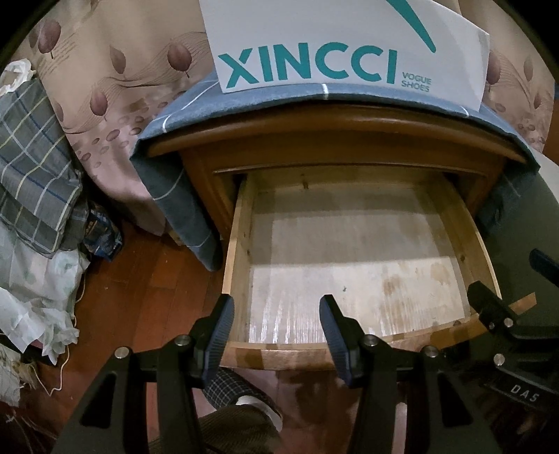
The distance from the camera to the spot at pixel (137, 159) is 0.17 m.
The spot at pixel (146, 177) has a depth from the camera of 0.19 m.
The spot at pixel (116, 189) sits 0.51 m from the camera.
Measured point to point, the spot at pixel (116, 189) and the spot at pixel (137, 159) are 0.49 m apart.
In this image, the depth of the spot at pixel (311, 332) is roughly 0.25 m.
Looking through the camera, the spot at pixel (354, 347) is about 0.07 m away.
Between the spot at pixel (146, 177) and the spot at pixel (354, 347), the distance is 0.23 m.
